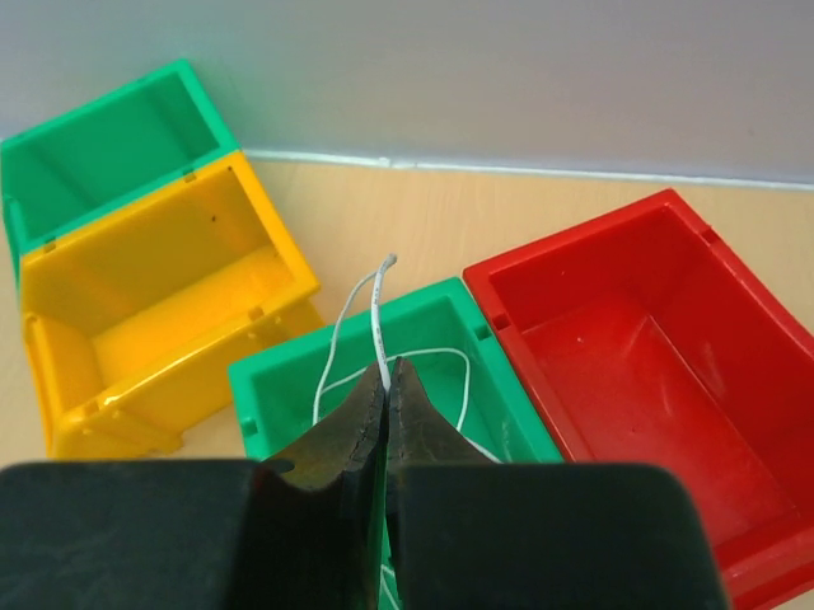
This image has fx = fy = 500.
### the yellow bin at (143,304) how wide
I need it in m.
0.130 meters

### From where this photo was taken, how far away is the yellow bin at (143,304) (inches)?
13.5 inches

